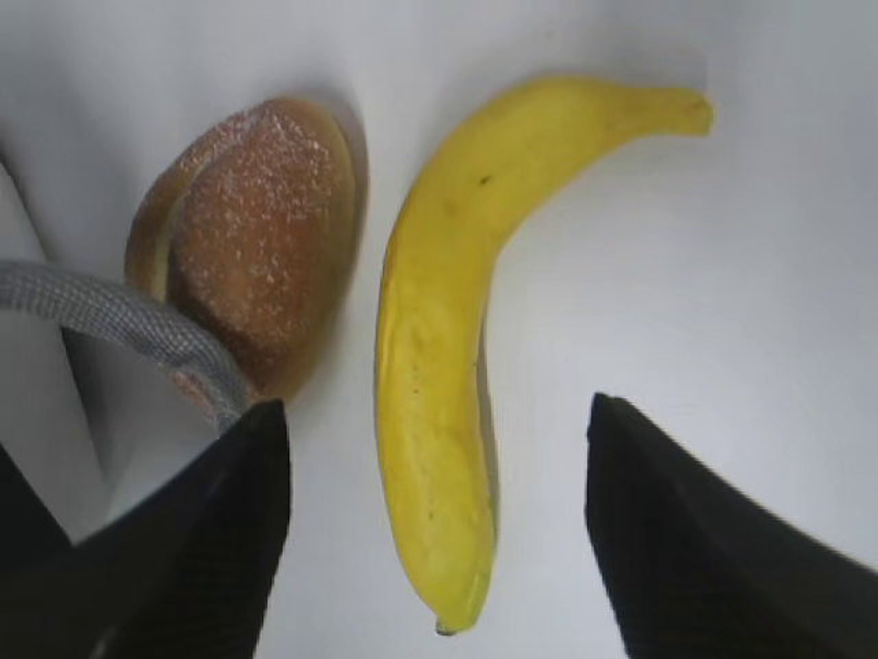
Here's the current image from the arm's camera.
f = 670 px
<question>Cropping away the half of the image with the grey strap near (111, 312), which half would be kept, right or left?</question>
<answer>right</answer>
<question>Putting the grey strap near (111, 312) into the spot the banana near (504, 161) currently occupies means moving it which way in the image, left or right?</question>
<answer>right</answer>
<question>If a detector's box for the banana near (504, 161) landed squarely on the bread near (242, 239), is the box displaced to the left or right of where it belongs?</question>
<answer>left</answer>
